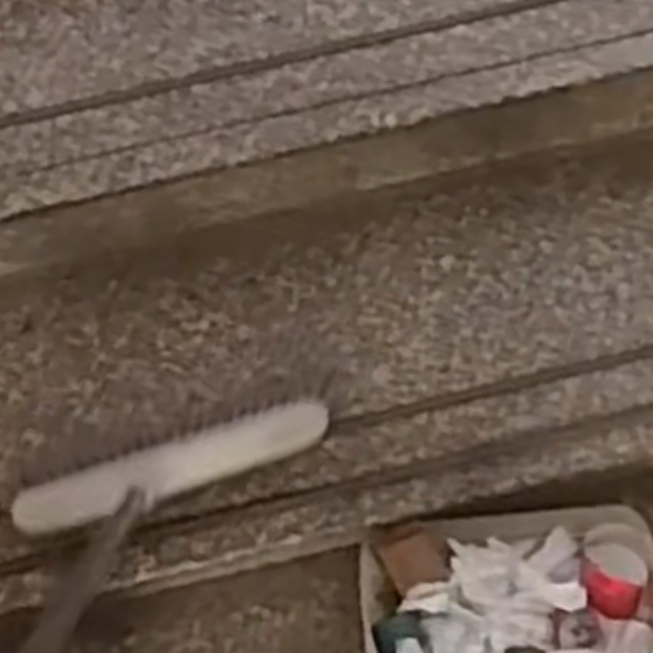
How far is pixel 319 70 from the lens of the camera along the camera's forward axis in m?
1.064

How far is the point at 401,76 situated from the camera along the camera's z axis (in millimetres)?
1055

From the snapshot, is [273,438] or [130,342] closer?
[273,438]

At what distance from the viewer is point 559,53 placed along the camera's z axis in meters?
1.045

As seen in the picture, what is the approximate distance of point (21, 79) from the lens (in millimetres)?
1091

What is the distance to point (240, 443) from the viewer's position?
1060mm

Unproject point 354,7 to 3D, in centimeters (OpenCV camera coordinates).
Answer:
(2.6, -29.5, 107.6)

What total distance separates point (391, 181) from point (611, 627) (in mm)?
469

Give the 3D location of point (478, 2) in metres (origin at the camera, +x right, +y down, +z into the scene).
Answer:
(0.141, -0.299, 1.066)

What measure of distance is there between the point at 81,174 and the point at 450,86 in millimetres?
337

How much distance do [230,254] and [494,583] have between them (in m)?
0.403

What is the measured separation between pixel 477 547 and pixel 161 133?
48.2cm

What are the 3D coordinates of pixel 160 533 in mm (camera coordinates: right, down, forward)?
(-146, 179, 1099)

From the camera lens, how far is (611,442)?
3.583 feet

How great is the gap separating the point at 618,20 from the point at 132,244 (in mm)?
527

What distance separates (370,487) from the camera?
43.20 inches

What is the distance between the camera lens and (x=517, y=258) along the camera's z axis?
115.4cm

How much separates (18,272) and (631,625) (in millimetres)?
672

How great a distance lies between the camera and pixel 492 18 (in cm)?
106.0
